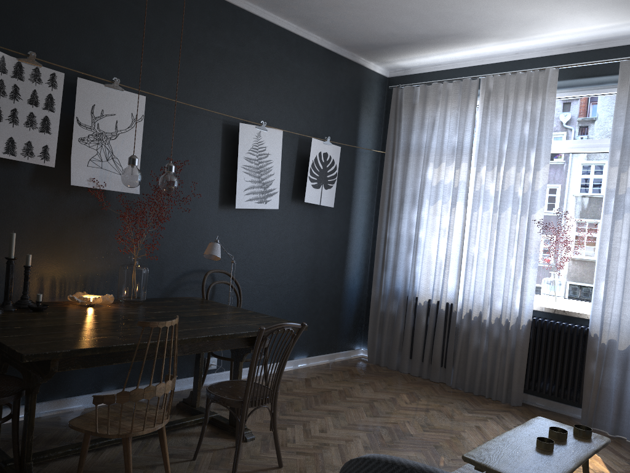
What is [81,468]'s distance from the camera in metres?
2.38

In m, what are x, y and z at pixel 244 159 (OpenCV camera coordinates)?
(-0.55, -0.67, 4.26)

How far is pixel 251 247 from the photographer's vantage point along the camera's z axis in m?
4.53

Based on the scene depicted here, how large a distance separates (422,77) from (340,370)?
298cm

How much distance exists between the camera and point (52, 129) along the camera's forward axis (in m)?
3.18

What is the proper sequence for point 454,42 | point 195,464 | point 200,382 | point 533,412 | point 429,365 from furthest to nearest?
point 429,365 → point 454,42 → point 533,412 → point 200,382 → point 195,464

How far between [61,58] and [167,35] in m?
0.79

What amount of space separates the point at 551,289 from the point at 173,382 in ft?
10.8

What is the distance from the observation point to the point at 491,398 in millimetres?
4673

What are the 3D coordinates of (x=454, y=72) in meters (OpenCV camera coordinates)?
(1.33, -1.64, 5.21)

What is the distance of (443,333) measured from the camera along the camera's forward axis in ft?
16.4

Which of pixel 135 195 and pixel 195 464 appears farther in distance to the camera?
pixel 135 195

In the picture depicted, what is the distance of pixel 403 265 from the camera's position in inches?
208

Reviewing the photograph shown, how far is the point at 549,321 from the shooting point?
4429 mm

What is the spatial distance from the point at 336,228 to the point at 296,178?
0.74 m

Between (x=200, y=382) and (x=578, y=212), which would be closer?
(x=200, y=382)

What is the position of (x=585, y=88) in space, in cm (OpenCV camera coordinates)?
(228, -132, 460)

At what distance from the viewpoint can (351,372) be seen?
5.07m

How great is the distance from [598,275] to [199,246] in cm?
303

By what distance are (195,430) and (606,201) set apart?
132 inches

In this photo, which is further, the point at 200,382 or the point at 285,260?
the point at 285,260

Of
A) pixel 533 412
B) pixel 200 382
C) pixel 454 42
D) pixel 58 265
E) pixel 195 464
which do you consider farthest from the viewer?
pixel 454 42

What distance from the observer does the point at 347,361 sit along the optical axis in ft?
18.0
